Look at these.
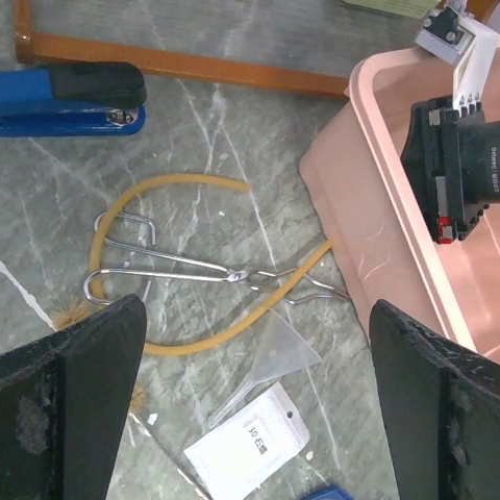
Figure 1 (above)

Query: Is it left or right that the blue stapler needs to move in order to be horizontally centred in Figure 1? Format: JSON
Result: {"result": "right"}
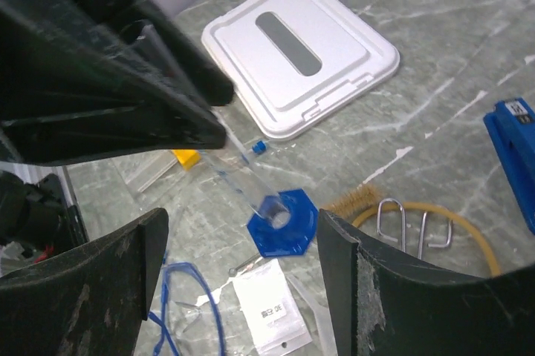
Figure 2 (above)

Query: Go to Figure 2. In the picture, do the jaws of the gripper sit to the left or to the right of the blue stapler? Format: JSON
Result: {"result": "left"}
